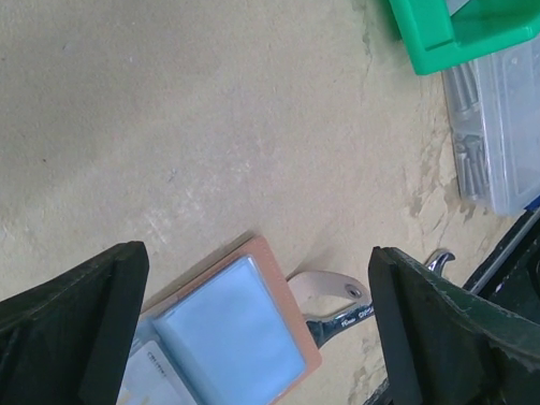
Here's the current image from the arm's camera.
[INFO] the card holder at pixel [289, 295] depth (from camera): 28.0 cm
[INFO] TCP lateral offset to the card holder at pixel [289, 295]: 1.2 cm to the right
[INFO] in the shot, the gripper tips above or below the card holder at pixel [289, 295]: above
